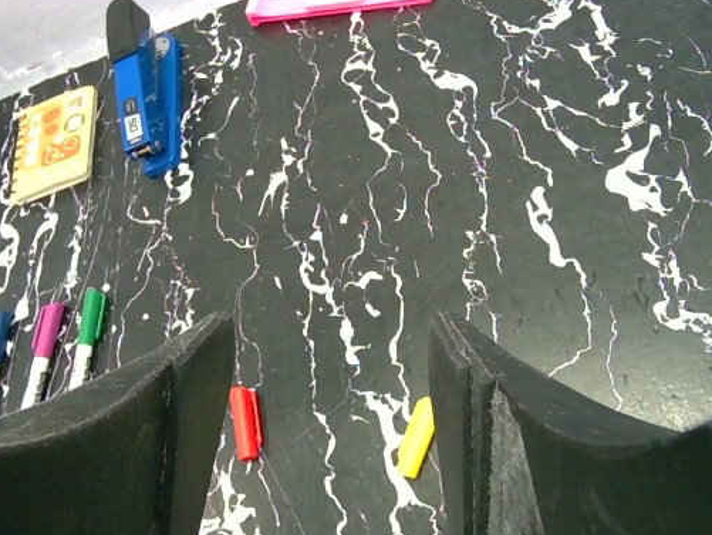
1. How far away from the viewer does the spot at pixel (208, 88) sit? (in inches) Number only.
18.2
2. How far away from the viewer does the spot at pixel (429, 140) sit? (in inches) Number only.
14.4
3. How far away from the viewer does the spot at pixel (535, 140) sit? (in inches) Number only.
13.4
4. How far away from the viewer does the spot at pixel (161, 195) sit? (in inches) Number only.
17.0
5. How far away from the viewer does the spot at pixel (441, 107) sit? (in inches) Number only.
14.7
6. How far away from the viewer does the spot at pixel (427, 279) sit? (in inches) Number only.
12.9
